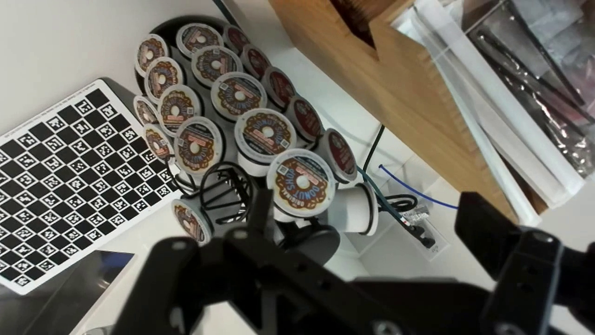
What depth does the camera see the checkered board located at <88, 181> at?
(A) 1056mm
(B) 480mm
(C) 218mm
(B)
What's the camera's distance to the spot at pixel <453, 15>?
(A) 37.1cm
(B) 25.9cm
(B)
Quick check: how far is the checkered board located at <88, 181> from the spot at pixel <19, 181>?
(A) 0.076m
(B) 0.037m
(A)
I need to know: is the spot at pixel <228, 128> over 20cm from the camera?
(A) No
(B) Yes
(B)
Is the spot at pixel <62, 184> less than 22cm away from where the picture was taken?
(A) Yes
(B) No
(B)
